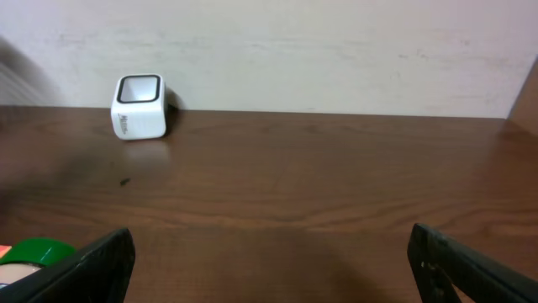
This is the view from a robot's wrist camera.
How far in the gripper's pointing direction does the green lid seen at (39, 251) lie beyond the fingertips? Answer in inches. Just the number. 3
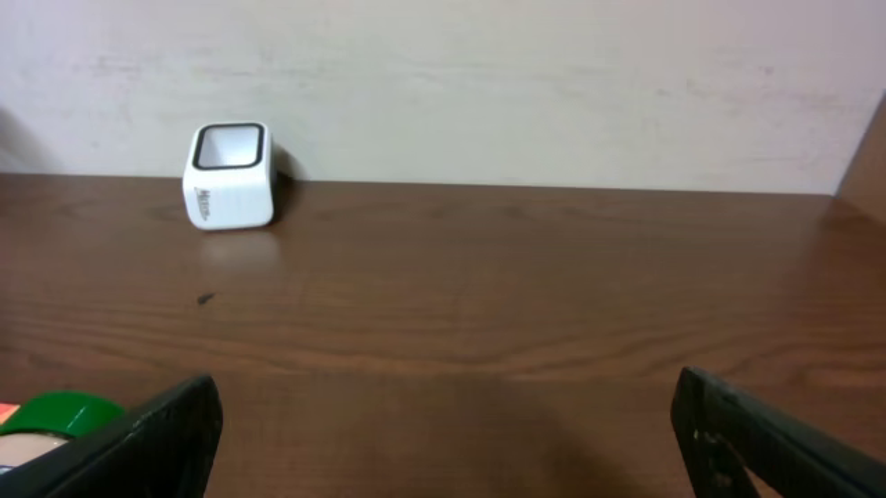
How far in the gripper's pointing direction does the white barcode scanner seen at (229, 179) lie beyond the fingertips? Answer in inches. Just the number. 15
